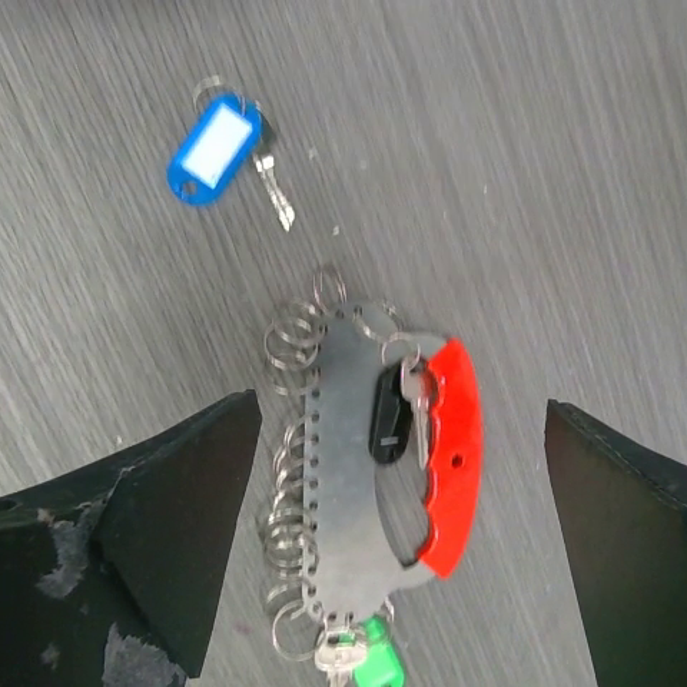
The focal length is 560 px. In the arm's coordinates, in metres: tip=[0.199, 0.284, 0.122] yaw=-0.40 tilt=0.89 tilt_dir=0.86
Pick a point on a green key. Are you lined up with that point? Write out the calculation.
Green key: at (382, 651)
Going straight down, the gripper lands at: (316, 374)
Error right in the image ~ 0.033 m
Error up in the image ~ -0.136 m
Image right, in the arm's axes = (cos(yaw), sin(yaw)) = (cos(-0.40), sin(-0.40)) = (0.921, -0.389)
Image up, in the arm's axes = (-sin(yaw), cos(yaw)) = (0.389, 0.921)
Move = error right * image right + error up * image up = 0.033 * (0.921, -0.389) + (-0.136) * (0.389, 0.921) = (-0.023, -0.138) m
Target = tip + move = (0.199, 0.284) + (-0.023, -0.138) = (0.176, 0.146) m
Length of the move = sqrt((-0.023)**2 + (-0.138)**2) = 0.140 m
Lined up (within 0.02 m)? 0.140 >= 0.02, so no
